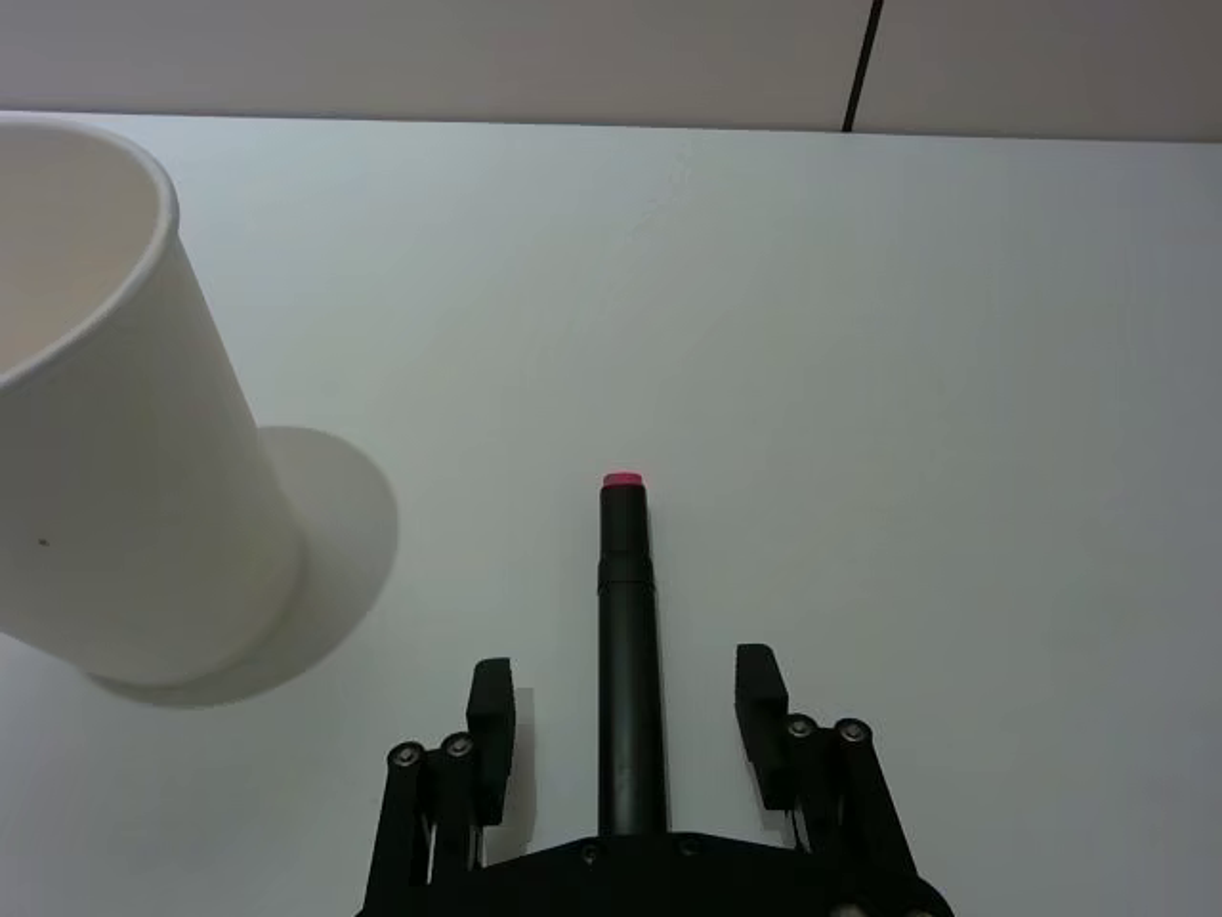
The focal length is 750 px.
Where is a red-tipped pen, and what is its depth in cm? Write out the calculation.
Position in the image: (625, 612)
Edges: (598, 654), (659, 654)
Span in the image = 659 − 598 = 61 px
Actual span ≈ 1.6 cm
Distance from the camera = focal length × actual span ÷ span in the image = 750 × 1.6 ÷ 61 = 19.7 cm
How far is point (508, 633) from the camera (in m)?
0.216
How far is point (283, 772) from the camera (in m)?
0.194
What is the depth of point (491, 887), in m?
0.118
